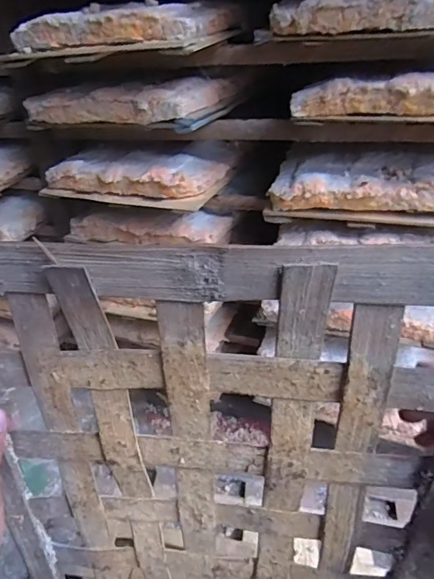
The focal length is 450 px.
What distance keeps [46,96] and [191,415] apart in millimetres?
446

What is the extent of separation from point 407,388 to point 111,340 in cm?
17.4

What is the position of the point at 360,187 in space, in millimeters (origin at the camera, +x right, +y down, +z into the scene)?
(146, -103, 491)

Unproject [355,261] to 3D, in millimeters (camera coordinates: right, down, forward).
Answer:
(65, -13, 224)

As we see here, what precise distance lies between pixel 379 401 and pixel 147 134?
47.9cm

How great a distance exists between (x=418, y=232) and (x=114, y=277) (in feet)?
1.276

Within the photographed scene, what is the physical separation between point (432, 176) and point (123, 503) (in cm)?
44.8

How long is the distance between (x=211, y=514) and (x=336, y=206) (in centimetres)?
33.5

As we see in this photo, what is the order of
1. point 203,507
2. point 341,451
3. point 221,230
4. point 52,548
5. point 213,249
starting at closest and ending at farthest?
1. point 213,249
2. point 341,451
3. point 203,507
4. point 52,548
5. point 221,230

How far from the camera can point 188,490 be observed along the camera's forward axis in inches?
13.14

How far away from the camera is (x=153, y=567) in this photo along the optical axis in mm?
388

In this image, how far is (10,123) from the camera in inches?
24.58

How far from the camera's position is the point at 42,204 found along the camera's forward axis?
0.709 meters

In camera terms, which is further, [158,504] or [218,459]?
[158,504]

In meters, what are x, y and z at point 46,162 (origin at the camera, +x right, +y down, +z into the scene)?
(-0.249, -0.184, 0.648)

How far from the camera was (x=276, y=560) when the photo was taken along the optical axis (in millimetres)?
366

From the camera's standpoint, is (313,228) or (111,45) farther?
(313,228)

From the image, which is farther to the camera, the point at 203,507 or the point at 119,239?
the point at 119,239

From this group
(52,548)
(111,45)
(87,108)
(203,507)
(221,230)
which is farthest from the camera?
(221,230)

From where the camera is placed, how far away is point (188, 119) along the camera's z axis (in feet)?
1.609

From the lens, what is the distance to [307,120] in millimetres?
489

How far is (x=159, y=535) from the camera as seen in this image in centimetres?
37.0

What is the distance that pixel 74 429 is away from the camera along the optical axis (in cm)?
31.0
